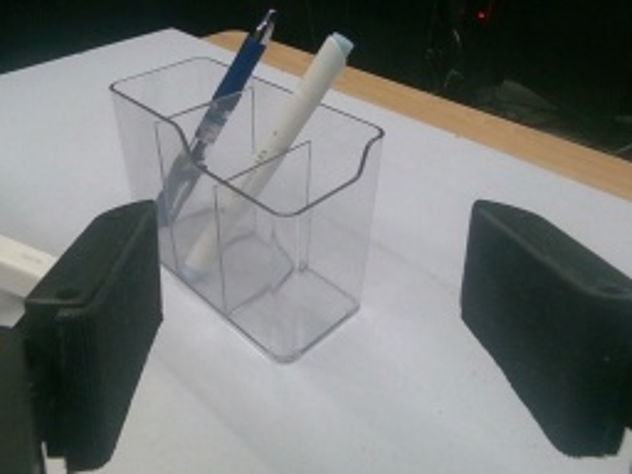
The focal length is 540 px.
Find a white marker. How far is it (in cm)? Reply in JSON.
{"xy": [332, 60], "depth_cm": 23.1}
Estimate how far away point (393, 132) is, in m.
0.441
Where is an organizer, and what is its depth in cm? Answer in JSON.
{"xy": [277, 275], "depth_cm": 21.9}
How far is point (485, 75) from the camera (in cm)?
201.9
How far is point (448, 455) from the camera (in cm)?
21.2
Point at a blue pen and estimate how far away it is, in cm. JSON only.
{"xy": [186, 169], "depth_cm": 23.9}
